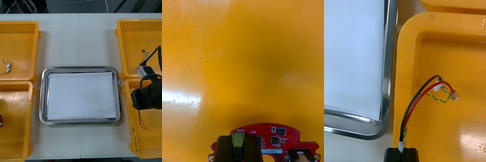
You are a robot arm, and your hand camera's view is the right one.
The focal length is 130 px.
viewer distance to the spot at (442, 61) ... 0.19m
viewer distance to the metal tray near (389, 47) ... 0.16m
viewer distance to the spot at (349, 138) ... 0.25m
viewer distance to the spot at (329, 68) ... 0.21m
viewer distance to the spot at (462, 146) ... 0.22m
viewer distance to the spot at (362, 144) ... 0.25m
